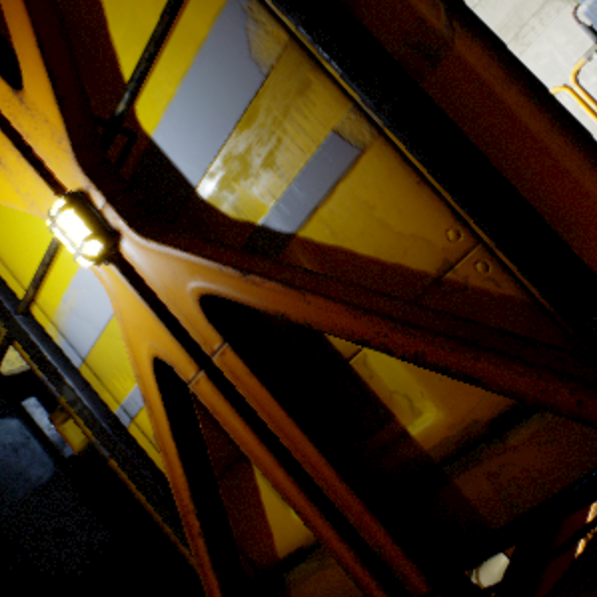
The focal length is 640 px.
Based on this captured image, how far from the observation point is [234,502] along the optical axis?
2.33m

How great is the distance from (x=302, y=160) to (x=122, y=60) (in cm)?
63

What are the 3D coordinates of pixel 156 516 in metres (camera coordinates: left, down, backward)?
(0.51, 0.81, -2.67)

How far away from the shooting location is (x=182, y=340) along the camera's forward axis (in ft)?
6.25

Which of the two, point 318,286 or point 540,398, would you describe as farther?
point 318,286

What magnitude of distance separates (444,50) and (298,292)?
0.65 m

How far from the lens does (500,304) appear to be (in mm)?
1419

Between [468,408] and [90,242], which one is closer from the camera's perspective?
[468,408]

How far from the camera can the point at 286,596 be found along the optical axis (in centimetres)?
237

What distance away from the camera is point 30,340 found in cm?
257

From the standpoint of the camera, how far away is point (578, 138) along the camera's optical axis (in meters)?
1.17

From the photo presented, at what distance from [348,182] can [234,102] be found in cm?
38

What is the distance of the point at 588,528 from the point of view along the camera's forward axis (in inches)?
53.2

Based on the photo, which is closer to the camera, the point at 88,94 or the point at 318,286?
the point at 318,286

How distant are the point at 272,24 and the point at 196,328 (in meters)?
0.83

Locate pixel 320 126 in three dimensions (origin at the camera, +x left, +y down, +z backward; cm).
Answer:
(-6, -42, -152)

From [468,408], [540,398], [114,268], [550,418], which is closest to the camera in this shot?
[540,398]

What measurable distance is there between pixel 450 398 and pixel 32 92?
139 cm

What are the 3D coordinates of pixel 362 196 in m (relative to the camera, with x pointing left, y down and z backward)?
(-0.16, -0.25, -1.53)

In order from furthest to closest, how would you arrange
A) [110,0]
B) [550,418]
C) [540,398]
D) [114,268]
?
1. [114,268]
2. [110,0]
3. [550,418]
4. [540,398]

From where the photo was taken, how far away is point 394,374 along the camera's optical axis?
1.69 meters

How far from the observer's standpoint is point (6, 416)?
330cm

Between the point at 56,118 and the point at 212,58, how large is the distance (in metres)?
0.49
